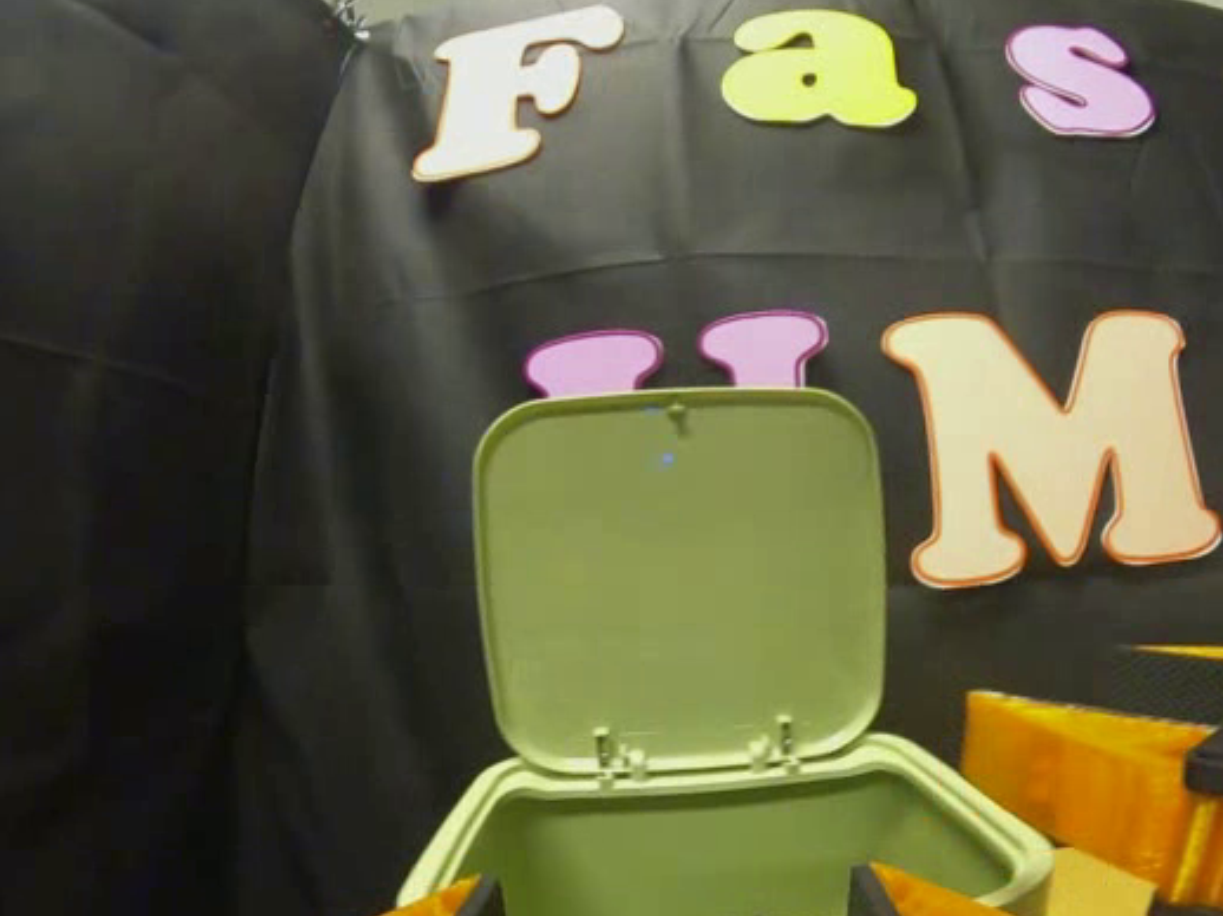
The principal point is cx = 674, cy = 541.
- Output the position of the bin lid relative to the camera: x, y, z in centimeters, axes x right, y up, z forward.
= (0.3, 0.5, 34.7)
